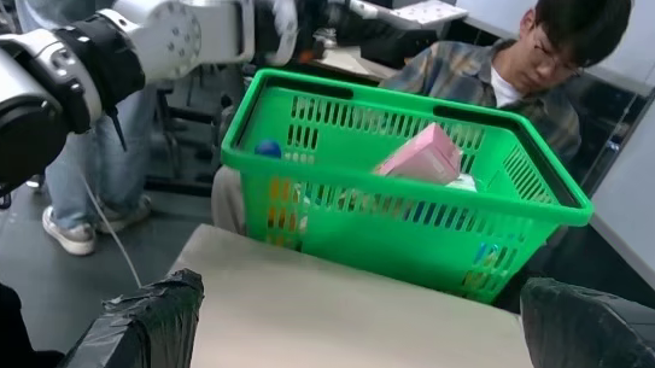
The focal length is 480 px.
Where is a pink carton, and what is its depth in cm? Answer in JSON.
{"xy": [420, 156], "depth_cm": 53.8}
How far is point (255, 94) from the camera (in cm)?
65.2
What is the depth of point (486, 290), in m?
0.58
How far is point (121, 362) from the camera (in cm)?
6.4
